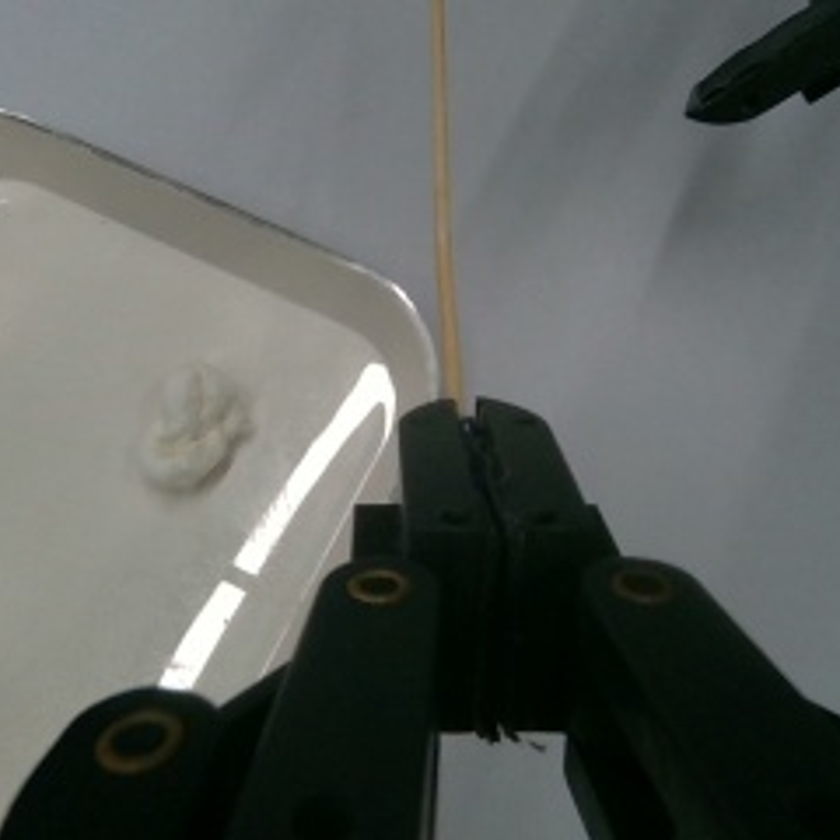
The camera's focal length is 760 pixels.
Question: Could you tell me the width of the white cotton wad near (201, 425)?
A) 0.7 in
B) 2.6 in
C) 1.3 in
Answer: A

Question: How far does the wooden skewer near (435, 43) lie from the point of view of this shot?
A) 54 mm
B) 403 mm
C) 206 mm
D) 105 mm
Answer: C

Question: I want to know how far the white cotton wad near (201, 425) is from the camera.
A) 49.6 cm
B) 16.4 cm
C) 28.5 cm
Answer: B

